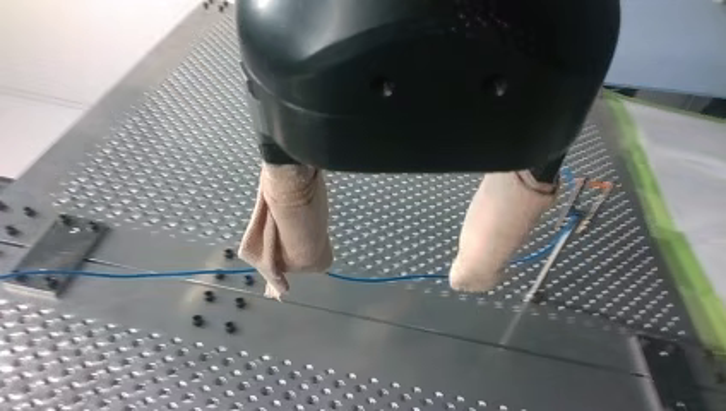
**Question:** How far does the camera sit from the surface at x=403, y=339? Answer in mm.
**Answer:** Seen from the camera, the surface at x=403, y=339 lies at a depth of 512 mm.

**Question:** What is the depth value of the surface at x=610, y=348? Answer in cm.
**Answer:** From the lens, the surface at x=610, y=348 is about 55.0 cm away.

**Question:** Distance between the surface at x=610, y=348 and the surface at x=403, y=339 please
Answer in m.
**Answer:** A straight line from the surface at x=610, y=348 to the surface at x=403, y=339 would be 0.225 m long.

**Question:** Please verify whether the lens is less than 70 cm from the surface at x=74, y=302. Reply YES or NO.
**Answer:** YES

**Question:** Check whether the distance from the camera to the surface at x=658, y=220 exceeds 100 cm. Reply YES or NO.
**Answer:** NO

